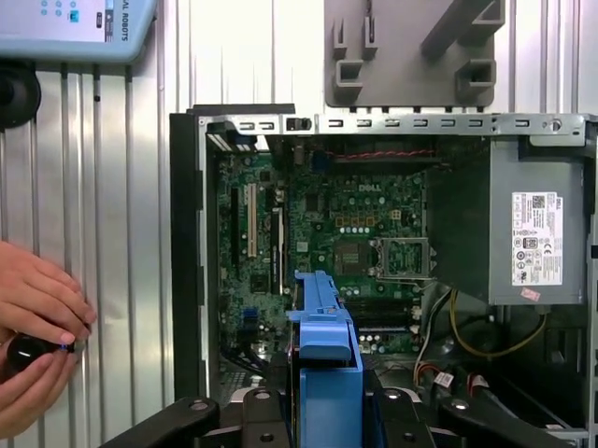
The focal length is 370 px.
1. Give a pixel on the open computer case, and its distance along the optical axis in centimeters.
188,234, 29 cm
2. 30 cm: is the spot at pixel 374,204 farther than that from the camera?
Yes.
